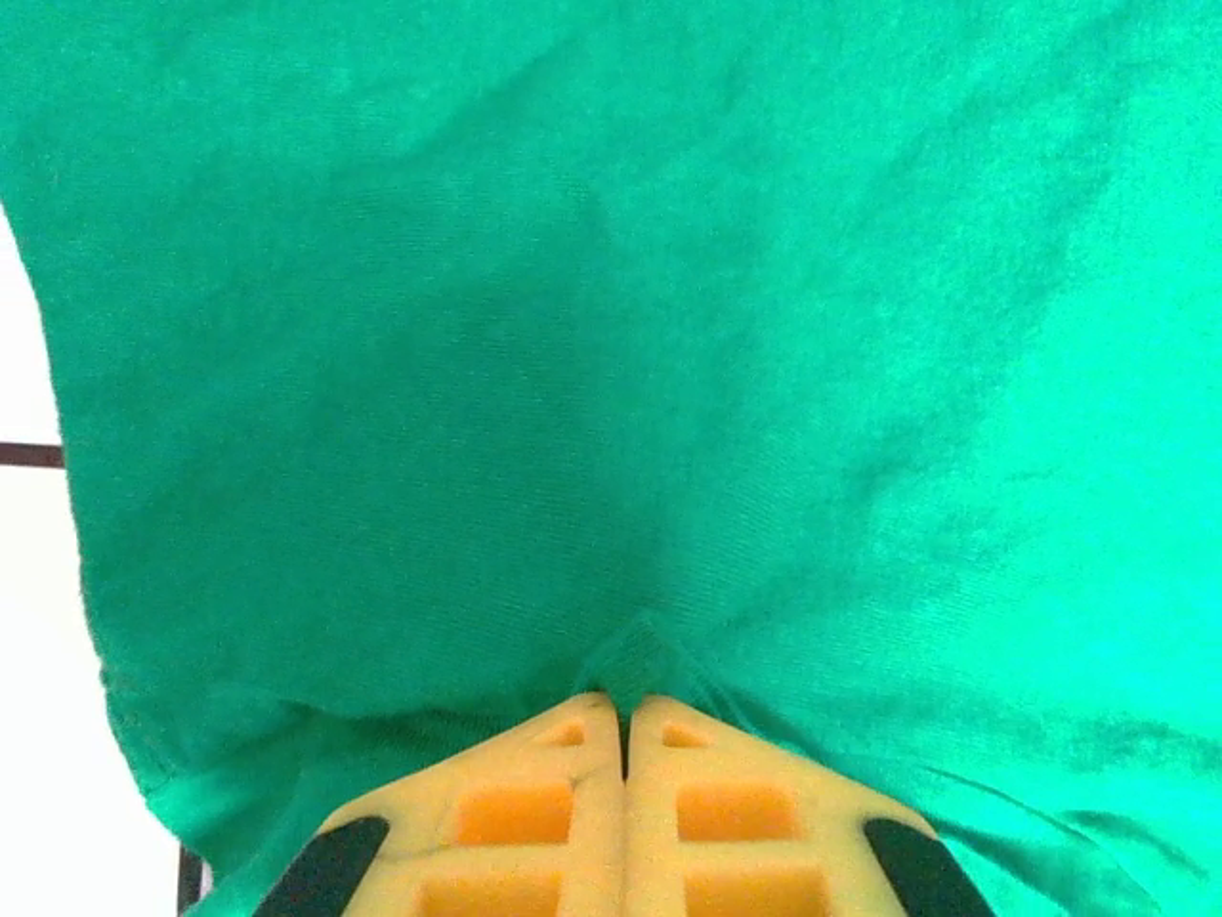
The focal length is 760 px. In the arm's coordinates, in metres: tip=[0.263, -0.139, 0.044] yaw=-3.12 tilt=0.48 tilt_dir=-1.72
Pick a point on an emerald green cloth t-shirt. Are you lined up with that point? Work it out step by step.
Emerald green cloth t-shirt: pixel (739, 358)
Where the gripper would land: (604, 685)
Offset right in the image ≈ 0.023 m
Offset up in the image ≈ 0.052 m
Image right, in the arm's axes = (cos(yaw), sin(yaw)) = (cos(-3.12), sin(-3.12)) = (-1.000, -0.022)
Image up, in the arm's axes = (-sin(yaw), cos(yaw)) = (0.022, -1.000)
Move = offset right * image right + offset up * image up = 0.023 * (-1.000, -0.022) + 0.052 * (0.022, -1.000) = (-0.022, -0.053) m
New position = tip + move = (0.263, -0.139) + (-0.022, -0.053) = (0.241, -0.192) m
Distance to move = sqrt((-0.022)^2 + (-0.053)^2) = 0.057 m
Lined up (within 0.02 m)? 0.057 >= 0.02, so no
